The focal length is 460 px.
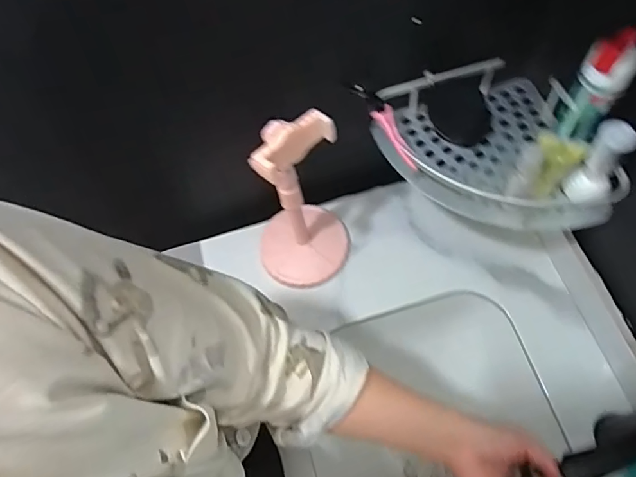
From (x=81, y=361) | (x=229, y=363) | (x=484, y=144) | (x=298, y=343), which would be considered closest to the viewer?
(x=81, y=361)

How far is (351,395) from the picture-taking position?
389 mm

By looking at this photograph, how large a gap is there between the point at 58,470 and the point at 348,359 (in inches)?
9.31

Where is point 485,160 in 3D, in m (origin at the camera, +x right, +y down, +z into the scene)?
(0.197, -0.092, 0.520)

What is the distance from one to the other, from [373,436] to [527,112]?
0.412m

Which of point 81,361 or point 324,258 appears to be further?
point 324,258

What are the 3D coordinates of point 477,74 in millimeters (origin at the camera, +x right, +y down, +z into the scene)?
(190, -195, 527)

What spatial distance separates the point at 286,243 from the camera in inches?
25.21

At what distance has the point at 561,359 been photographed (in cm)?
54.3

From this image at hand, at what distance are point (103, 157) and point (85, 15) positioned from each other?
31.1cm

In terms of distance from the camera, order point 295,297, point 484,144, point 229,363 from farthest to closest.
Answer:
point 295,297 → point 484,144 → point 229,363

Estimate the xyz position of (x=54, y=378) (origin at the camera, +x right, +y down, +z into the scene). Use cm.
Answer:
(-11.2, 6.0, 21.0)

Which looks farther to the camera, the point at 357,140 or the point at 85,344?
the point at 357,140

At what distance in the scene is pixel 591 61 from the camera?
1.221ft

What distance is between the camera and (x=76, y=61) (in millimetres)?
411

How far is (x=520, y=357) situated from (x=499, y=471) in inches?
12.02

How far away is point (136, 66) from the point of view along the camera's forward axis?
431 millimetres

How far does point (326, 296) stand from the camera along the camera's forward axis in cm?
61.8

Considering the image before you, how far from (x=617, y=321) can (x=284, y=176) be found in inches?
16.61

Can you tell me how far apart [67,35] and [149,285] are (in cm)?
24.0

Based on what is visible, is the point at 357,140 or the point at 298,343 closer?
the point at 298,343

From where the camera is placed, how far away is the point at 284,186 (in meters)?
0.496

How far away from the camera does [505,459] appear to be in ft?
1.391
